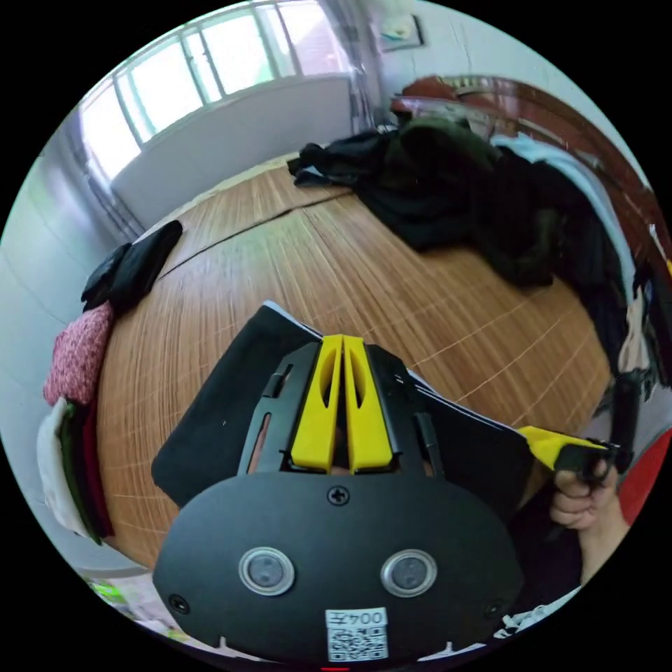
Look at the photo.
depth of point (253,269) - 407 mm
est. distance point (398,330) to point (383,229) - 272 mm
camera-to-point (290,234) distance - 450 mm
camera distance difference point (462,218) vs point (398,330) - 46 mm
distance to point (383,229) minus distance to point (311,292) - 61 mm
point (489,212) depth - 288 mm
